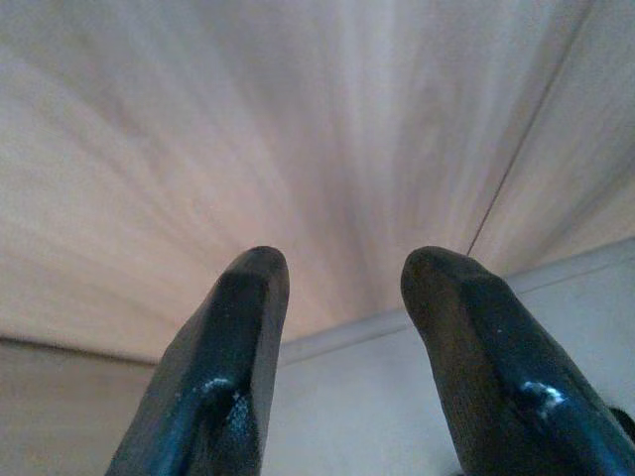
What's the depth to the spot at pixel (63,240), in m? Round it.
0.22 meters

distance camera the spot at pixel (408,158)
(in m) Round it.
0.24 meters

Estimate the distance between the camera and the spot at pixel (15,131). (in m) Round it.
0.15 meters

